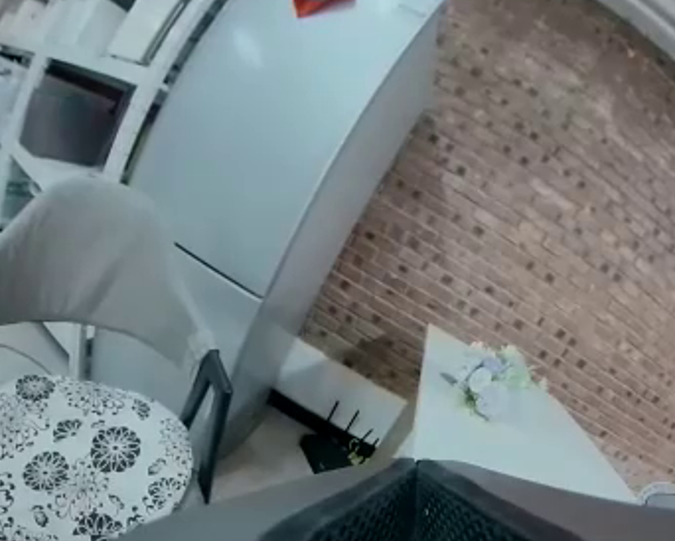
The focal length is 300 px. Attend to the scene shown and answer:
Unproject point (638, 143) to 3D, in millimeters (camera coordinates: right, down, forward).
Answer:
(1271, -637, 864)

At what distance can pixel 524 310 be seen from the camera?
1058 millimetres

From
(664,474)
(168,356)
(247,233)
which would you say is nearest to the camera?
(168,356)

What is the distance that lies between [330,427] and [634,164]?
6.001ft

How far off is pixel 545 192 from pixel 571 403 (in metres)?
0.975

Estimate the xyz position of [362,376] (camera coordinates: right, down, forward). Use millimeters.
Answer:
(98, 466, 1265)

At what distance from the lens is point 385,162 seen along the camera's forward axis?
1.058m

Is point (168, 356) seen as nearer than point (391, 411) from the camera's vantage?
Yes

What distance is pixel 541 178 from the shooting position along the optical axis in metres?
1.016

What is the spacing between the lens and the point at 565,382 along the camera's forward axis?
3.299 feet

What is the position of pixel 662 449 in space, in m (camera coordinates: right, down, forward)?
(1.708, 0.944, 0.812)

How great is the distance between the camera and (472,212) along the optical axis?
1.106 meters

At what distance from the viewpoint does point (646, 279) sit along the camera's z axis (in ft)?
2.879

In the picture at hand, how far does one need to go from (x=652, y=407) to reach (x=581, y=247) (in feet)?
3.160

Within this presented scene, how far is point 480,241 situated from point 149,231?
3.530ft

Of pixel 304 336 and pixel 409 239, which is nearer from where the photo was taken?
pixel 409 239

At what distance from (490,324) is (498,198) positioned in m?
0.527

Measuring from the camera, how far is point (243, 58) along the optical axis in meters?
0.667

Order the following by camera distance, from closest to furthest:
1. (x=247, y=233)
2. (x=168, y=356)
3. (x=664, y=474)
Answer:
(x=168, y=356) < (x=247, y=233) < (x=664, y=474)

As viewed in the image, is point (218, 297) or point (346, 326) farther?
point (346, 326)

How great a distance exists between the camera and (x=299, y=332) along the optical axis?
1296mm

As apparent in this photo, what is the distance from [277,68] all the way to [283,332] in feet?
2.527

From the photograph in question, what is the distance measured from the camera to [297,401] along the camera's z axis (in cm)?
130.8
